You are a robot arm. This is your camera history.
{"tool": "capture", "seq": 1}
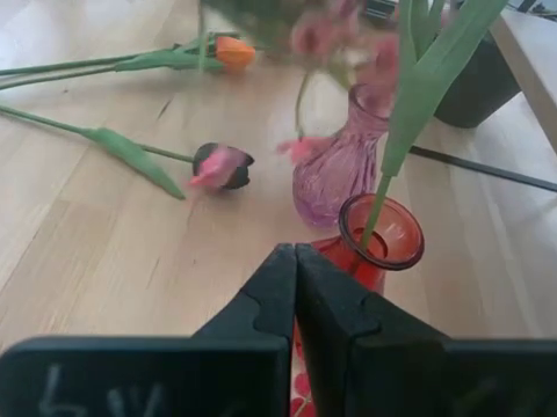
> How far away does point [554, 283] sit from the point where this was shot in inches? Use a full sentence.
Point [554, 283] has a depth from the camera of 13.1 inches.
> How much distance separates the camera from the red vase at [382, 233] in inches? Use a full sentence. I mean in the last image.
The distance between the lens and the red vase at [382, 233] is 7.5 inches.
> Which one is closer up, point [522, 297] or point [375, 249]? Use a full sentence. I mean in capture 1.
Measured from the camera, the closer of point [522, 297] and point [375, 249] is point [375, 249].
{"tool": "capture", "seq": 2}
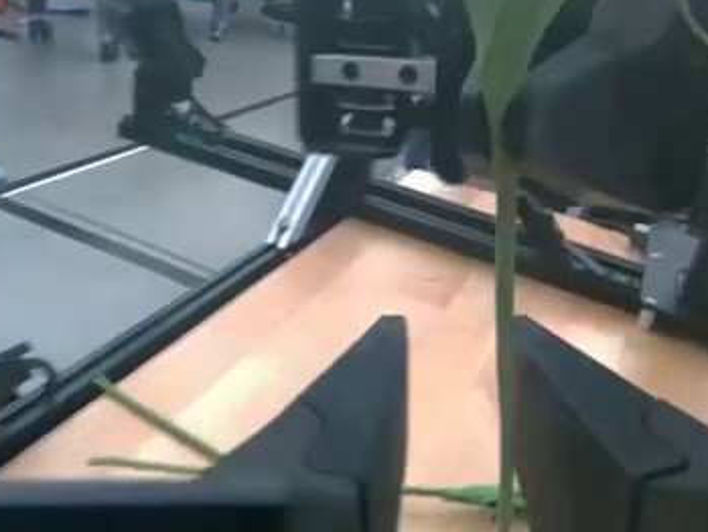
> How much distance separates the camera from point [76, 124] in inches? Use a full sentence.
Point [76, 124] is at a depth of 115.1 inches.
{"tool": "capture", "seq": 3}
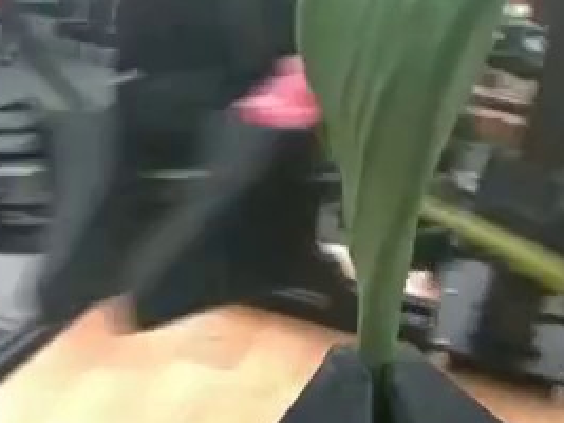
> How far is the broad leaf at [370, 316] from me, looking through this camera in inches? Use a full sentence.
The distance from the camera to the broad leaf at [370, 316] is 4.3 inches.
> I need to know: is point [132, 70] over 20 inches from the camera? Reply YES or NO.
NO
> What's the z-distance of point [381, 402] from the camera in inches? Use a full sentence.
The estimated depth of point [381, 402] from the camera is 3.4 inches.
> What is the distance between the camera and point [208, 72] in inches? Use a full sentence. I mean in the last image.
The depth of point [208, 72] is 8.6 inches.
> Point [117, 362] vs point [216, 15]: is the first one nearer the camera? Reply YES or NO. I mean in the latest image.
NO
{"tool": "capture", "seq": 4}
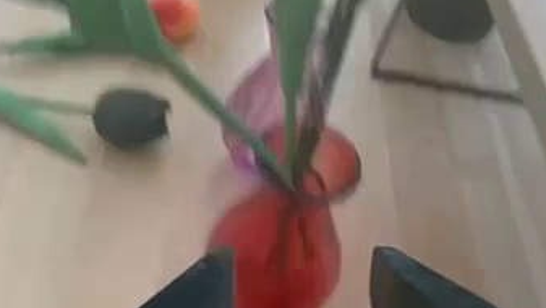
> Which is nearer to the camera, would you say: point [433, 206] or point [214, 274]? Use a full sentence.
Of point [433, 206] and point [214, 274], the shallower in depth is point [214, 274].
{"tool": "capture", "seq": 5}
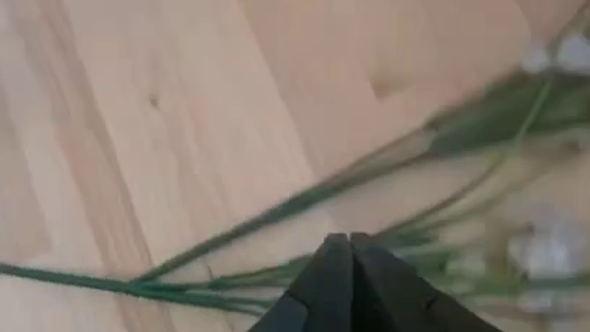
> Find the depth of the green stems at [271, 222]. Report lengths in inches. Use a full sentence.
The picture puts the green stems at [271, 222] at a depth of 8.9 inches.
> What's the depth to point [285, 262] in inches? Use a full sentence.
Judging by eye, point [285, 262] is 8.8 inches from the camera.
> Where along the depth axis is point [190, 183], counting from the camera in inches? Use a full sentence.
Point [190, 183] has a depth from the camera of 9.1 inches.
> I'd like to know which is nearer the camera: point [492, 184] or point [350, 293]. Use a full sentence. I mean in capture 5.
Between point [350, 293] and point [492, 184], the nearer to the camera turns out to be point [350, 293].
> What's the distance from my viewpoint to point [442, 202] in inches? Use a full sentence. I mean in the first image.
From where the picture was taken, point [442, 202] is about 14.2 inches away.
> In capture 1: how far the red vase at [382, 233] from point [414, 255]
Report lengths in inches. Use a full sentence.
Measured point to point, the red vase at [382, 233] and point [414, 255] are 0.8 inches apart.
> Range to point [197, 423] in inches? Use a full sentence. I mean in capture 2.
The range from the camera to point [197, 423] is 15.1 inches.
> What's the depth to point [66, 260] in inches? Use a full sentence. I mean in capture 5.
Point [66, 260] sits 8.8 inches from the camera.
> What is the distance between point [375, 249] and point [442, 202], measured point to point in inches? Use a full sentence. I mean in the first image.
Taking depth into account, point [375, 249] and point [442, 202] are 8.0 inches apart.
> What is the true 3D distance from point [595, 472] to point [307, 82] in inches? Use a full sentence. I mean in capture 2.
Measured point to point, point [595, 472] and point [307, 82] are 6.7 inches apart.
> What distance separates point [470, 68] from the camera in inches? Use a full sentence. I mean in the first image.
Point [470, 68] lies at roughly 15.6 inches from the camera.
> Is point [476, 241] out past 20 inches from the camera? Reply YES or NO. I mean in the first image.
NO
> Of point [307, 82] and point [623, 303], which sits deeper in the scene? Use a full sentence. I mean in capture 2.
In terms of distance to the camera, between point [307, 82] and point [623, 303] the larger belongs to point [623, 303].
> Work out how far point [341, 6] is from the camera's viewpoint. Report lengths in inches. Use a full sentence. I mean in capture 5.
Measured from the camera, point [341, 6] is 9.9 inches away.
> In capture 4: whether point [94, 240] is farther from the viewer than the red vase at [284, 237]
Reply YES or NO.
YES
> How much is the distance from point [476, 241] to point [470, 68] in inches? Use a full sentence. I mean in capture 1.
Measured point to point, point [476, 241] and point [470, 68] are 7.2 inches apart.
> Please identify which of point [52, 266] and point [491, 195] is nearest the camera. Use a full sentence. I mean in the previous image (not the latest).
Measured from the camera, the closer of point [52, 266] and point [491, 195] is point [52, 266].
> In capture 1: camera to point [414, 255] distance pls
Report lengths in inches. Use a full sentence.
Judging by eye, point [414, 255] is 6.9 inches from the camera.
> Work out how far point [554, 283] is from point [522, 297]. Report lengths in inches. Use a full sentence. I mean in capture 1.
Measured point to point, point [554, 283] and point [522, 297] are 1.7 inches apart.
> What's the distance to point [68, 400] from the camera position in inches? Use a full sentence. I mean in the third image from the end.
The distance between the lens and point [68, 400] is 18.2 inches.
